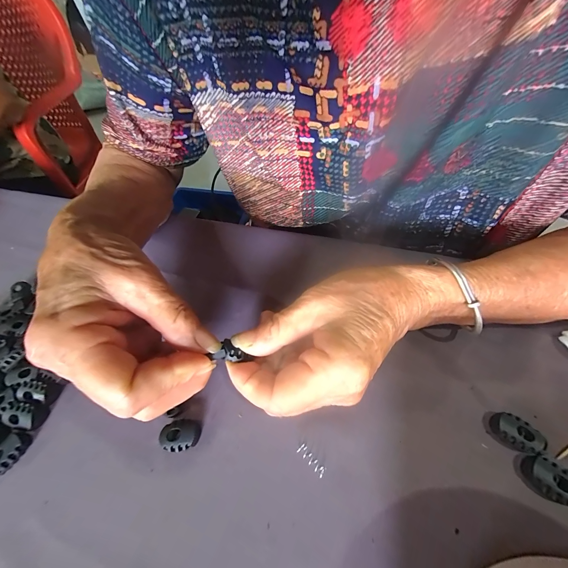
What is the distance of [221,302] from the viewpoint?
0.209 m

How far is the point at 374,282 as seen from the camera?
0.142m

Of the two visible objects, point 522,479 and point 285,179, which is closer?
point 522,479

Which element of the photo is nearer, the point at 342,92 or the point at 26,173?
the point at 342,92

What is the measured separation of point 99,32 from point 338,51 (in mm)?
171

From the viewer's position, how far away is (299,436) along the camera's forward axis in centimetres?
15.5

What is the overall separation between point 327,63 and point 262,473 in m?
0.243

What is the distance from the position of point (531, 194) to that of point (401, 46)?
140mm

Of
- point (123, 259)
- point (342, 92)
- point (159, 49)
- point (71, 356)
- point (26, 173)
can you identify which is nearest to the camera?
point (71, 356)

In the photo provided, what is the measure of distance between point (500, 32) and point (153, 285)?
0.215 meters

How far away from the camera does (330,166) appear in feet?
0.659

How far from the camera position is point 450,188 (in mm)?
189

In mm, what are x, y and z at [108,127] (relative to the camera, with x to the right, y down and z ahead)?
(-165, -147, 236)

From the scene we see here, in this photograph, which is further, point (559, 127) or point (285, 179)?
point (285, 179)

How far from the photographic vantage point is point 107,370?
107mm

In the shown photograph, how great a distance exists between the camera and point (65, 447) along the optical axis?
0.159 m

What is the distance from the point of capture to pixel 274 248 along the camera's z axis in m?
0.249

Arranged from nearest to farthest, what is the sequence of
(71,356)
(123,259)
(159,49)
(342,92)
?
(71,356)
(123,259)
(342,92)
(159,49)

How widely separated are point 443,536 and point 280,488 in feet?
0.275

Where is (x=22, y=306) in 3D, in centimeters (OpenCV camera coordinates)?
(-22.0, 1.9, 21.0)

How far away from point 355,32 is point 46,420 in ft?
0.981

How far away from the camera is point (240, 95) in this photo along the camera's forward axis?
186 millimetres

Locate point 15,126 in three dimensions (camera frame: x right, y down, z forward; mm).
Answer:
(-505, -296, 471)
